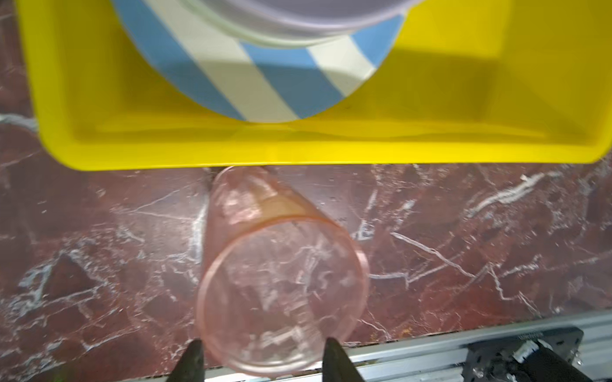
[INFO] the point at (19, 237) distance from viewpoint: 0.205 meters.
[INFO] the point at (514, 358) distance from viewpoint: 0.459 meters.
[INFO] the point at (345, 17) distance from viewpoint: 0.105 meters.
[INFO] the point at (74, 293) distance from viewpoint: 0.234 meters.
[INFO] the point at (552, 22) distance from viewpoint: 0.269 meters.
[INFO] the point at (181, 344) distance from viewpoint: 0.287 meters.
[INFO] the point at (582, 200) z-depth: 0.425 meters.
[INFO] the point at (19, 237) to the point at (514, 358) straight line: 0.599 meters.
